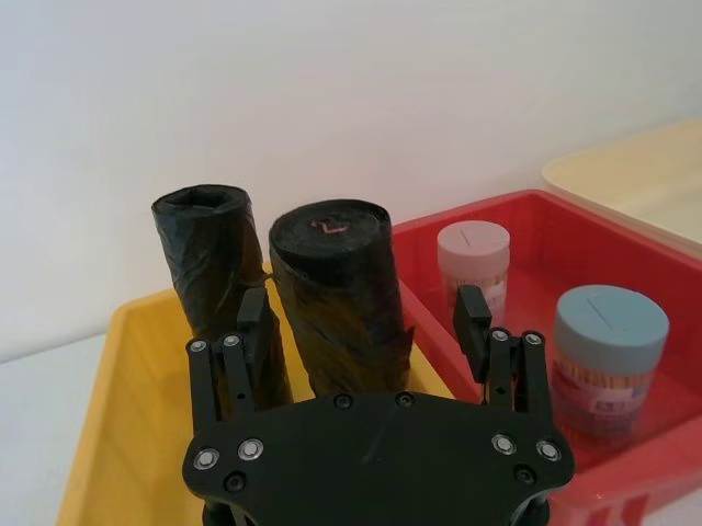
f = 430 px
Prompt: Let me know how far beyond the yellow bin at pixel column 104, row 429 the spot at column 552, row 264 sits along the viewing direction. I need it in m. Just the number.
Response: 0.17

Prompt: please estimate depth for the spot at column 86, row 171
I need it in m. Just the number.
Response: 0.34

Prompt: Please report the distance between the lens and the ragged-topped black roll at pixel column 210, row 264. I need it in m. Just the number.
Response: 0.24

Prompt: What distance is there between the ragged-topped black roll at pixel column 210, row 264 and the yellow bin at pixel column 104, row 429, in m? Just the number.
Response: 0.12

